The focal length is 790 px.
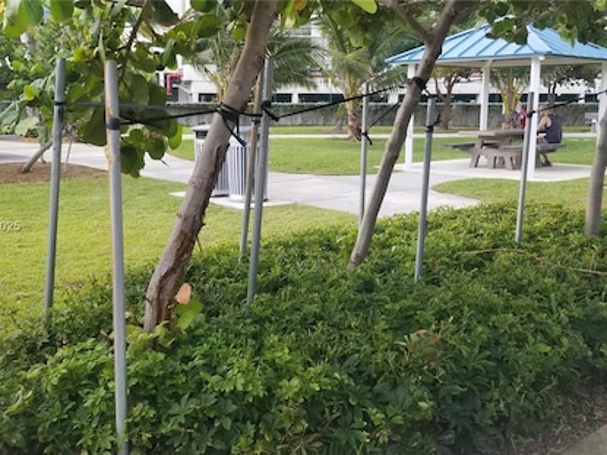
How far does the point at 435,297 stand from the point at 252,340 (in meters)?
1.07

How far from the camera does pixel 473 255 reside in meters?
5.19

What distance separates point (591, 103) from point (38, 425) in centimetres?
4140

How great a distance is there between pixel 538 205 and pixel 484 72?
35.4ft

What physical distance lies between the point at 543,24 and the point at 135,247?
401 cm

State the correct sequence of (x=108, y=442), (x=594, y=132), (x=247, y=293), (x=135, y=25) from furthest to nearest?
(x=594, y=132), (x=247, y=293), (x=135, y=25), (x=108, y=442)

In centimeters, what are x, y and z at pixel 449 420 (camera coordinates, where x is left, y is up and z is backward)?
(-57, -76, -311)

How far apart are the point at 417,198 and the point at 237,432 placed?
859cm

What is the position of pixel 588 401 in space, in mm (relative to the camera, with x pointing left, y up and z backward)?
(-1362, -831, -3789)

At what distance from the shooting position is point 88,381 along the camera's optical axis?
9.99 feet

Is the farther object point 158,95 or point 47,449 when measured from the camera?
point 158,95

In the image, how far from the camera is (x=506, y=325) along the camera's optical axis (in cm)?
365

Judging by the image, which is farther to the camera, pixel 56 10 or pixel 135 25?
pixel 135 25

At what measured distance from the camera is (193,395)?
2.92 m

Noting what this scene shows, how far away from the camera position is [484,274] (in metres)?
4.69

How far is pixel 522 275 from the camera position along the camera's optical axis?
14.9 ft

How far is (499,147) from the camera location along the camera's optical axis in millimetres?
15534

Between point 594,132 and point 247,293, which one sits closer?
point 247,293

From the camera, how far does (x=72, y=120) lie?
383 cm

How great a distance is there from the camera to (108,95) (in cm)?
283

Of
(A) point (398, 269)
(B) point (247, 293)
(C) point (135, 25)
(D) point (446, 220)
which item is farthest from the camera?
(D) point (446, 220)

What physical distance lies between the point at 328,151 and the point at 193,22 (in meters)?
16.2

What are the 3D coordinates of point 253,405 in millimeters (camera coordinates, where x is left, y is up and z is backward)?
(181, -650, -2888)
